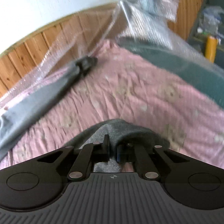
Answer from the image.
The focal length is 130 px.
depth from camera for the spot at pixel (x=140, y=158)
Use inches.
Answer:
Around 3.0 inches.
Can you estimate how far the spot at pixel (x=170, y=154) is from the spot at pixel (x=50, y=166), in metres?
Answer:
It comes to 0.079 metres.
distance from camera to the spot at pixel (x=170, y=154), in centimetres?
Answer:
Maybe 8.0 centimetres.
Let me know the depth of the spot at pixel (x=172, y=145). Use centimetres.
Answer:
22.3 centimetres from the camera.
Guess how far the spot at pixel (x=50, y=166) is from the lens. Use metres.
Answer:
The camera is 0.062 metres from the spot at pixel (x=50, y=166).
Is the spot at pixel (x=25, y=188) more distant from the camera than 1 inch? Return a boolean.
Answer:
true
